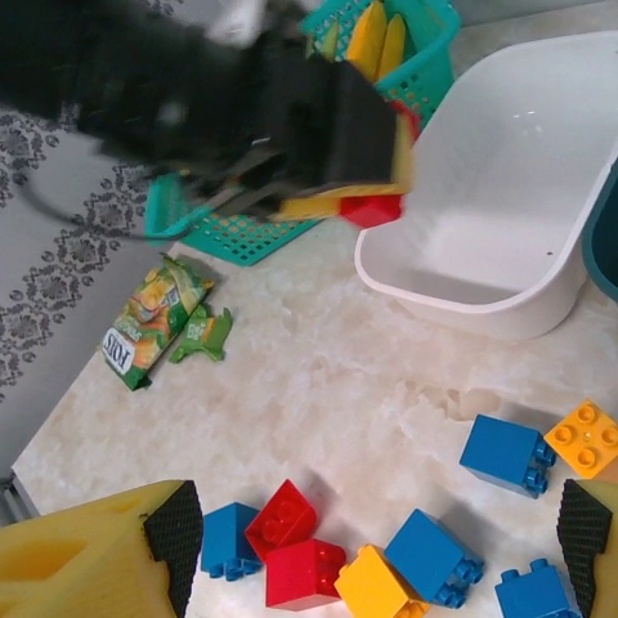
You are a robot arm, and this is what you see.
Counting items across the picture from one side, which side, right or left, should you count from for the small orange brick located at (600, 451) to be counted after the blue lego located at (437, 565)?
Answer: left
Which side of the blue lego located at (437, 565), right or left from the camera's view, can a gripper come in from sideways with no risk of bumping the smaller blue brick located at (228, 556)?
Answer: right
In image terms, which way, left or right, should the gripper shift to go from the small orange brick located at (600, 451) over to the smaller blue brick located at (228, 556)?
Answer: left
